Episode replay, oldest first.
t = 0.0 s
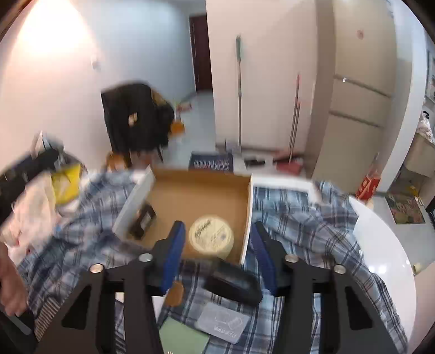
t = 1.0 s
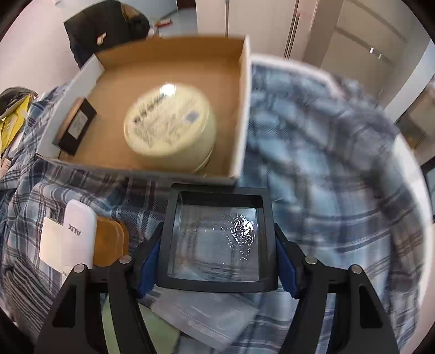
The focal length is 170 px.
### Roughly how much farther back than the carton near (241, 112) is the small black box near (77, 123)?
by 2.3 centimetres

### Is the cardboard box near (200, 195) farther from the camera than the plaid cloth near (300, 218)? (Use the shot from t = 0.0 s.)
Yes.

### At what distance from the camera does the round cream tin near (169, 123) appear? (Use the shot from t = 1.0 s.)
About 11.0 centimetres from the camera.

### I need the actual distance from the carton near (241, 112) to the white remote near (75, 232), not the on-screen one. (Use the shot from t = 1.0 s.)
Close to 16.2 centimetres.

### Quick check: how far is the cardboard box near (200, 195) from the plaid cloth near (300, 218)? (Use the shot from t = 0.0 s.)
It's about 21.3 centimetres.

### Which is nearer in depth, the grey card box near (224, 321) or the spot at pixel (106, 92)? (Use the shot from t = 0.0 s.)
That's the grey card box near (224, 321).

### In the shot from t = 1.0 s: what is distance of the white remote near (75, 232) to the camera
I'd estimate 9.4 centimetres.

